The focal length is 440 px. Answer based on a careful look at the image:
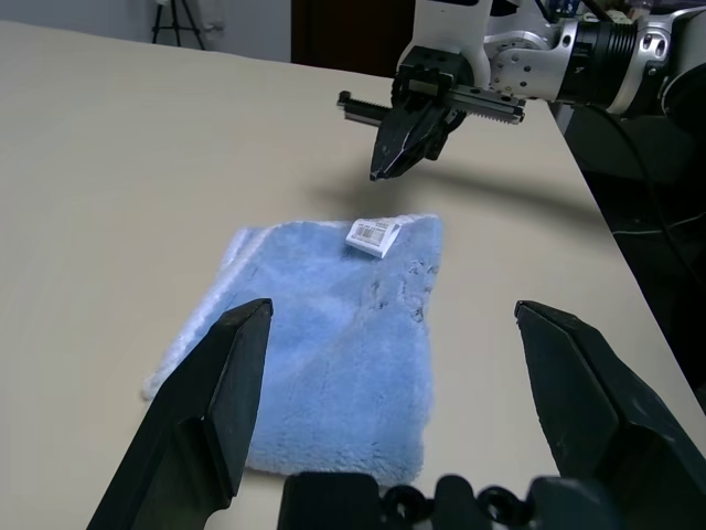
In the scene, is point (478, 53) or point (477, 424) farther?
point (478, 53)

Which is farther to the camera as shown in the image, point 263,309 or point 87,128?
point 87,128

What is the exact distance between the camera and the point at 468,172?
0.433 m

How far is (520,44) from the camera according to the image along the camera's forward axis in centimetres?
32.4

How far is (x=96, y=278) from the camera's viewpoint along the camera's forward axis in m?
0.272

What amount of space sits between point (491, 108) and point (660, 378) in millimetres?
196

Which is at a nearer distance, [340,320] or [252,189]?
[340,320]

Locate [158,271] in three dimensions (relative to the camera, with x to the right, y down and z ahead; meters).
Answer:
(-0.127, 0.003, 0.283)

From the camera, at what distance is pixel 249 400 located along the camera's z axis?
0.327 feet

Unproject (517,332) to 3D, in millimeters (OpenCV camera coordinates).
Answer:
(103, 41, 272)

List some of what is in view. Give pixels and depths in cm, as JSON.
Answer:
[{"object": "little white tag", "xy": [373, 234], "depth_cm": 28.9}]

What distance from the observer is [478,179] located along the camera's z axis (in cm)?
42.5

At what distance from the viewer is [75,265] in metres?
0.280

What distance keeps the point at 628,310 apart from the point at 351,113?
0.799ft

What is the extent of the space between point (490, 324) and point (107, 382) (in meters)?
0.220

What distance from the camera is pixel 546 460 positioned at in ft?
0.685

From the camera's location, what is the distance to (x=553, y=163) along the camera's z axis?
46.7cm

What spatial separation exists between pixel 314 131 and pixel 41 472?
0.380 metres
